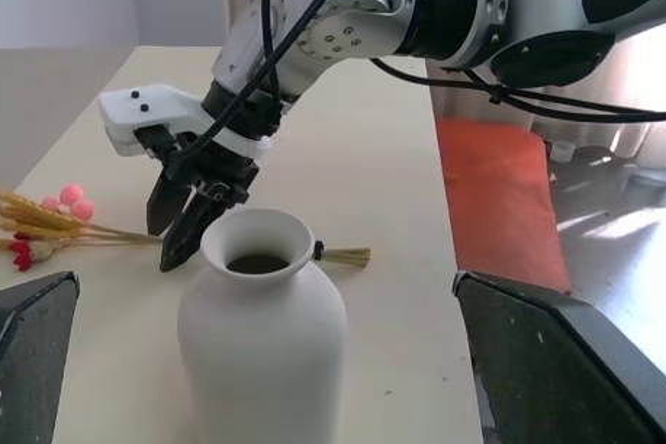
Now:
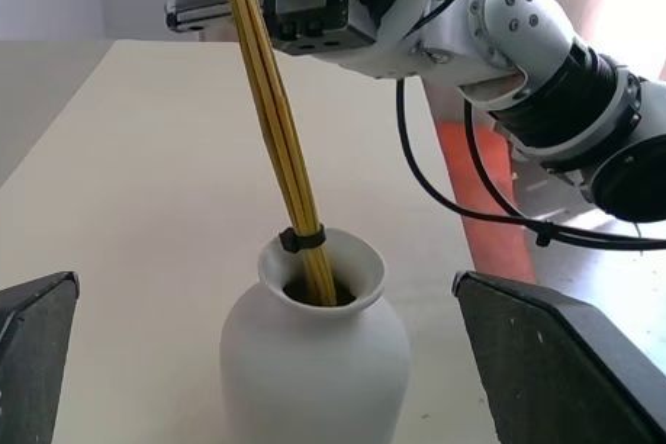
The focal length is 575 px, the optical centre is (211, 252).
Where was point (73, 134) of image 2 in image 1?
[90, 134]
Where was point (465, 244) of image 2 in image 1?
[449, 235]
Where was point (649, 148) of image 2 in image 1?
moved
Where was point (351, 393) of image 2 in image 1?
[287, 355]
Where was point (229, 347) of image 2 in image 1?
[183, 314]
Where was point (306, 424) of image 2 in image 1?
[248, 383]
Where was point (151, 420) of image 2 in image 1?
[136, 390]
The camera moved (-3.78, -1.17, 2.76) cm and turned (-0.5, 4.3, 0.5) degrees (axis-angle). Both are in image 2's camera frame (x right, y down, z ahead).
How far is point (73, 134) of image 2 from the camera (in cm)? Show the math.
Match in image 1: (90, 134)
Lens distortion: small
Without the rotation = (90, 134) rotated by (0.5, -4.3, -0.5) degrees = (43, 128)
Disparity in x = 43 − 73 = -30 px
Pixels from centre = 43 − 211 = -168 px
Depth = (focal length × move right − pixels from centre × move ahead) / disparity = (575 × (-3.78) − (-168) × 2.76) / (-30) = (-2173.5 − (-463.68)) / (-30) = -1709.82 / (-30) = 57.0 cm
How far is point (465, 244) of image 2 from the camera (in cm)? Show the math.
Match in image 1: (449, 235)
Lens distortion: small
Without the rotation = (449, 235) rotated by (0.5, -4.3, -0.5) degrees = (400, 229)
Disparity in x = 400 − 465 = -65 px
Pixels from centre = 400 − 211 = 189 px
Depth = (focal length × move right − pixels from centre × move ahead) / disparity = (575 × (-3.78) − 189 × 2.76) / (-65) = (-2173.5 − 521.64) / (-65) = -2695.14 / (-65) = 41.5 cm
